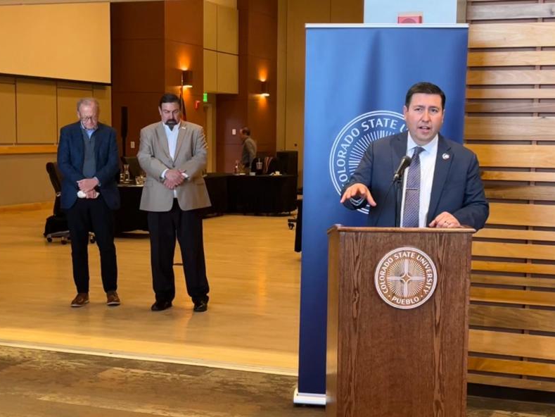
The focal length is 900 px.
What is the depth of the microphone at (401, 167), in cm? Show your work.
Edges: (408, 155), (394, 182)
Physical span across the view ≈ 10.5 cm
Apparent span = √((408 − 394)² + (182 − 155)²) = 30 px
Distance from the camera = focal length × physical span ÷ apparent span = 900 × 10.5 ÷ 30 = 315.0 cm
